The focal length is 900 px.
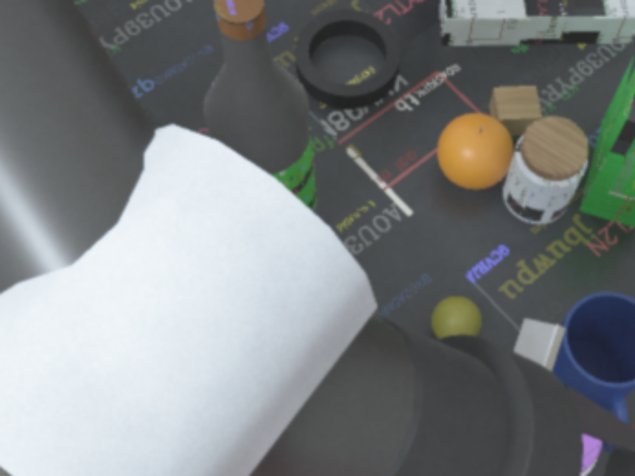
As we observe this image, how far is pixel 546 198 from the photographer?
777 mm

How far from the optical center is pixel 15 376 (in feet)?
0.682

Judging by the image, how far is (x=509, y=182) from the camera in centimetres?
80.5

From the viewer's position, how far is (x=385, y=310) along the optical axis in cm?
79.9

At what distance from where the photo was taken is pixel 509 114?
0.844 meters

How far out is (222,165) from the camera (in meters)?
0.229

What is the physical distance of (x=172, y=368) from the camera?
0.212 meters

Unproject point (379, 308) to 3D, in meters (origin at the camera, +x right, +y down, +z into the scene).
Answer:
(0.056, 0.063, 0.800)

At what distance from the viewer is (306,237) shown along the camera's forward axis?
0.744 ft

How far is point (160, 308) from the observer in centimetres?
21.3

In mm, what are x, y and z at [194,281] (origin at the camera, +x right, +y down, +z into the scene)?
(-28, 10, 217)
